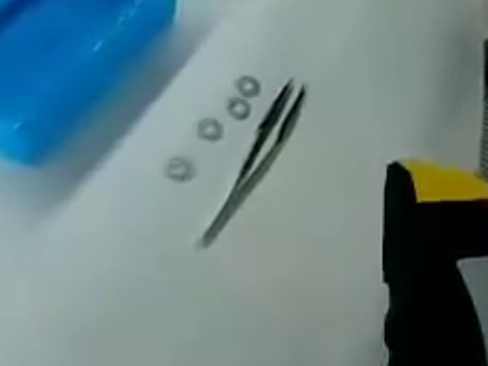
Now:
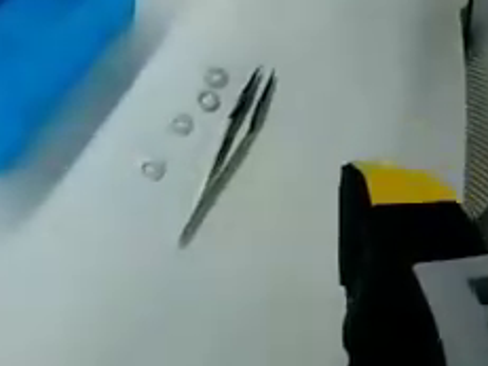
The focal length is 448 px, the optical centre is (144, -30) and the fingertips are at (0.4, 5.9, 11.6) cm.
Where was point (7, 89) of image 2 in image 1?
[44, 82]
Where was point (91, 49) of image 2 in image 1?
[130, 50]
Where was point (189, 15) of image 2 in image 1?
[225, 24]
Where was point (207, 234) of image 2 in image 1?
[230, 236]
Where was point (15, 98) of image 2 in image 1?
[52, 91]
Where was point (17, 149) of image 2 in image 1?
[50, 141]
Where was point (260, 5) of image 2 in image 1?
[296, 18]
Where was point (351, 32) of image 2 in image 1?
[381, 53]
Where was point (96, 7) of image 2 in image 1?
[137, 8]
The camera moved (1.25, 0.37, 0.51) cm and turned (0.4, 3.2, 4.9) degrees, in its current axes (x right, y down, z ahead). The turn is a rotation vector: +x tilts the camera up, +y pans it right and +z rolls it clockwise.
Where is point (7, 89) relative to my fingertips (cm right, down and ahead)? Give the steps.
Match in image 1: (44, 82)
Lens distortion: too large to triangulate
Depth by eye ≈ 19.6 cm
Right of the camera ≈ -6.4 cm
Down from the camera ≈ 5.6 cm
Offset = (right, down, depth) - fingertips = (-6.4, 5.6, 19.6) - (0.4, 5.9, 11.6) = (-6.8, -0.3, 8.0) cm
Is that point where the fingertips would close? no
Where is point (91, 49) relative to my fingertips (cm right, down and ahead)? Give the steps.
Match in image 1: (130, 50)
Lens distortion: small
With the camera's turn undone = (130, 50) rotated by (-0.4, -3.2, -4.9) degrees = (112, 55)
Parallax in x = 112 - 91 = 21 px
Pixels from centre = 112 - 144 = -32 px
Depth = (focal length × move right - pixels from centre × move ahead) / parallax = (448 × 1.25 - (-32) × 0.51) / 21 = (560 - (-16.32)) / 21 = 576.32 / 21 = 27.4 cm
Right of the camera ≈ -3.3 cm
Down from the camera ≈ 5.0 cm
Offset = (right, down, depth) - fingertips = (-3.3, 5.0, 27.4) - (0.4, 5.9, 11.6) = (-3.7, -0.9, 15.8) cm
Is that point where the fingertips would close? no
